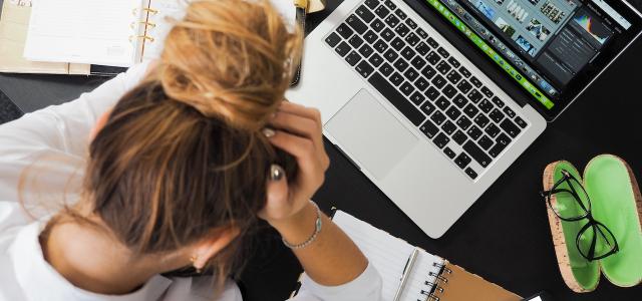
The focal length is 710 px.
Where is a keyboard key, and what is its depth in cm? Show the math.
Location: (396, 99)
Opposite edges: (372, 75), (421, 122)
Size in pixels = sqrt((421 - 372)^2 + (122 - 75)^2) = 68 px
True size: about 9.2 cm
Depth = focal length * true size / size in pixels = 710 * 9.2 / 68 = 96.1 cm
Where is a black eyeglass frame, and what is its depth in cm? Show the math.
Location: (582, 217)
Opposite edges: (558, 181), (607, 256)
Size in pixels = sqrt((607 - 558)^2 + (256 - 181)^2) = 90 px
True size: about 11.6 cm
Depth = focal length * true size / size in pixels = 710 * 11.6 / 90 = 91.5 cm
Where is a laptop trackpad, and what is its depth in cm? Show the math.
Location: (371, 134)
Opposite edges: (341, 108), (400, 160)
Size in pixels = sqrt((400 - 341)^2 + (160 - 108)^2) = 79 px
True size: about 10.5 cm
Depth = focal length * true size / size in pixels = 710 * 10.5 / 79 = 94.4 cm
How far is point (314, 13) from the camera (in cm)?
98.3
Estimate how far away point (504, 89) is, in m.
0.967
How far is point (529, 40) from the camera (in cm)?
88.7
